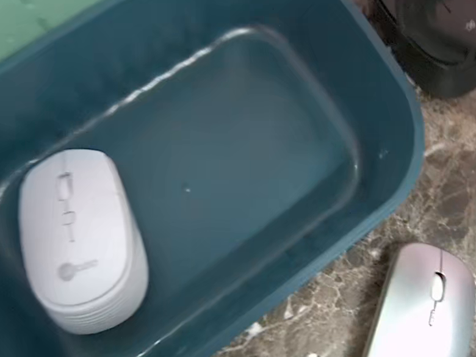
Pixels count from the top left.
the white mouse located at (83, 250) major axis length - 0.10 metres.
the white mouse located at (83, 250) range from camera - 0.22 metres.
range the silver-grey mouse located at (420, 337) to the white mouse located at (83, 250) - 0.20 metres.
